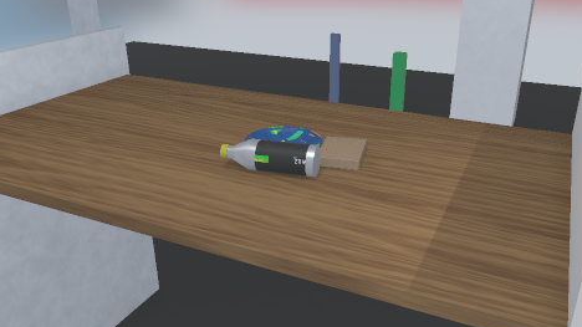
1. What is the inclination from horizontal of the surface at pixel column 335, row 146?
Roughly 0 deg
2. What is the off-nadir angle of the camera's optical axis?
Roughly 66 deg
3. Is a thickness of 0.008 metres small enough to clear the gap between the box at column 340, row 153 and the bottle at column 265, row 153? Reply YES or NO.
YES
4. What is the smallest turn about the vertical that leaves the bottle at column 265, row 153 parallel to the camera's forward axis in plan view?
Roughly 73 deg
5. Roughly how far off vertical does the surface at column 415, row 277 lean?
Roughly 90 deg
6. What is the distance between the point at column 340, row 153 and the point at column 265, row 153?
Roughly 0.164 metres
